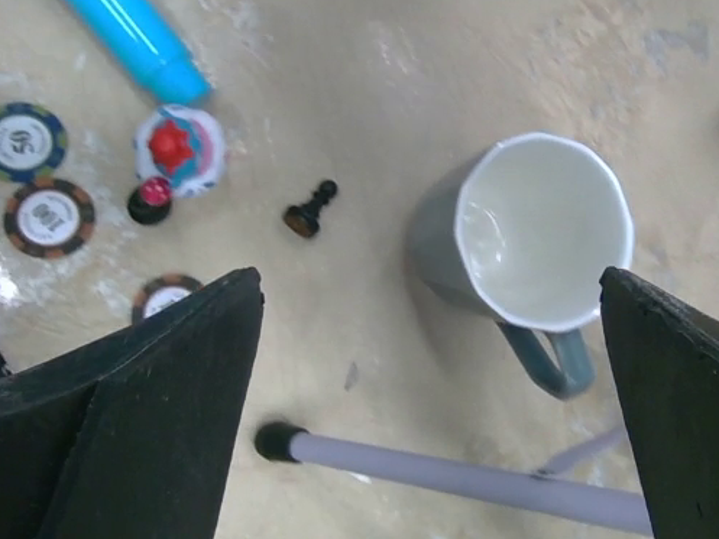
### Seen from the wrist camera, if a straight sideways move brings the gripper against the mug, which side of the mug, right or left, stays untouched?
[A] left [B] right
[B] right

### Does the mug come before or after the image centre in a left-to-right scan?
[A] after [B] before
[A] after

